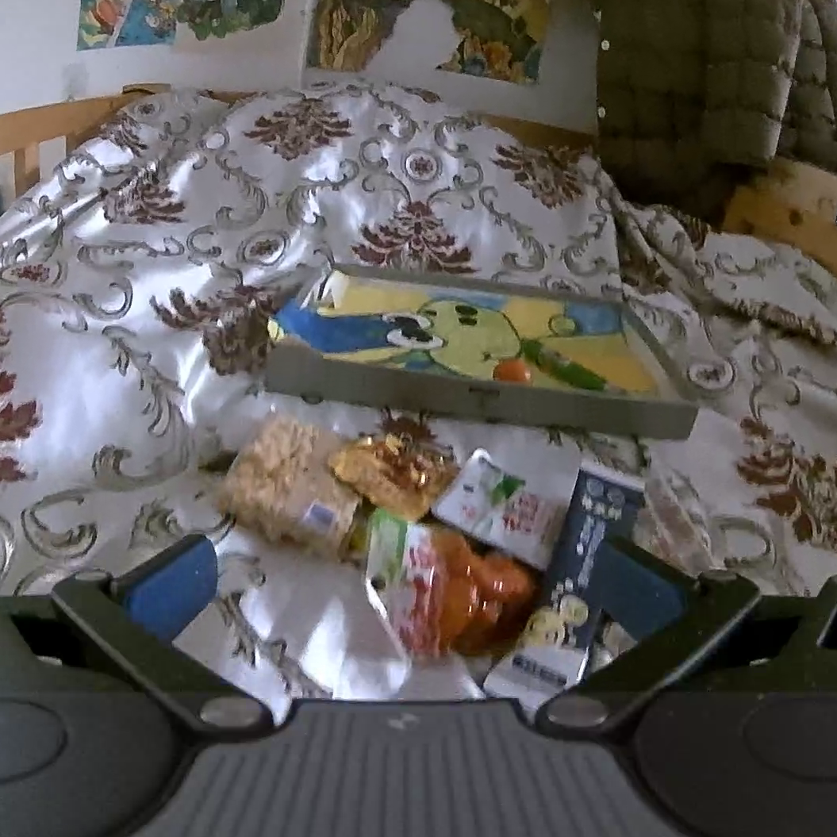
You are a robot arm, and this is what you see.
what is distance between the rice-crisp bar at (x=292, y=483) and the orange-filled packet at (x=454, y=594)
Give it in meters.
Roughly 0.106 m.
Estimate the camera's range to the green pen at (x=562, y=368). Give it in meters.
Roughly 0.516 m.
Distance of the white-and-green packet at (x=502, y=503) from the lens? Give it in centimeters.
Roughly 36.1 cm.
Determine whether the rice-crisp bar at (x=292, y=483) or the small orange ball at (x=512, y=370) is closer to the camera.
The rice-crisp bar.
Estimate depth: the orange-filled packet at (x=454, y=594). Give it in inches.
Roughly 10.7 in.
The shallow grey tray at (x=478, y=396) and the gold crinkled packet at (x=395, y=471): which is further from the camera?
The shallow grey tray.
